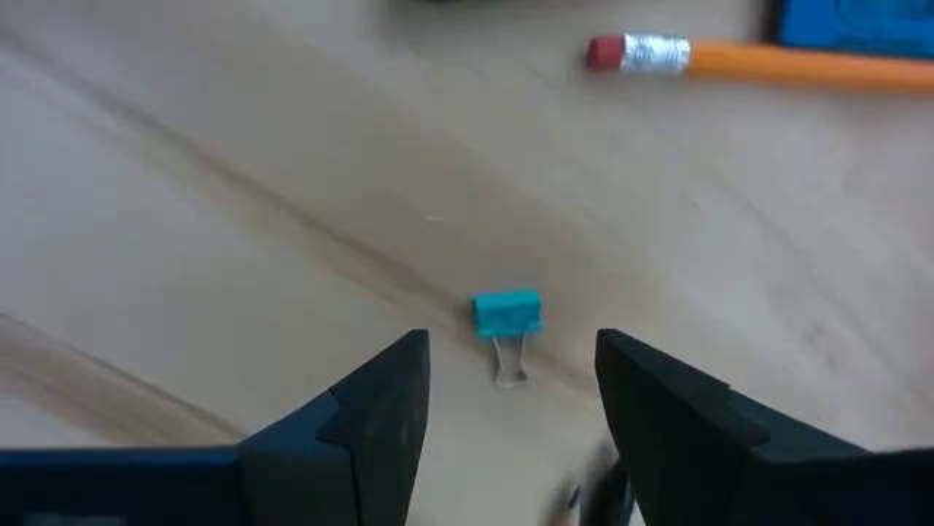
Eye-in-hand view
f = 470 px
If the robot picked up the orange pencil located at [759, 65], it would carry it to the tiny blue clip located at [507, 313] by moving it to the left in the frame.
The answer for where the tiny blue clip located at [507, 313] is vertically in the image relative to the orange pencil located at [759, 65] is down.
